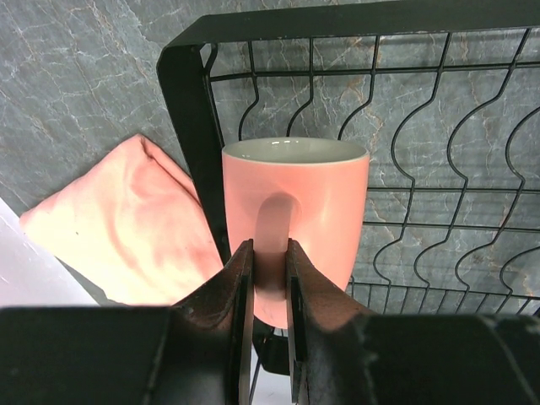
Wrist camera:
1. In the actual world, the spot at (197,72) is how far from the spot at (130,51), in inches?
2.7
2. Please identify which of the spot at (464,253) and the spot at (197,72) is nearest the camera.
spot at (197,72)
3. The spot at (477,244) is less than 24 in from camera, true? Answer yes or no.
yes
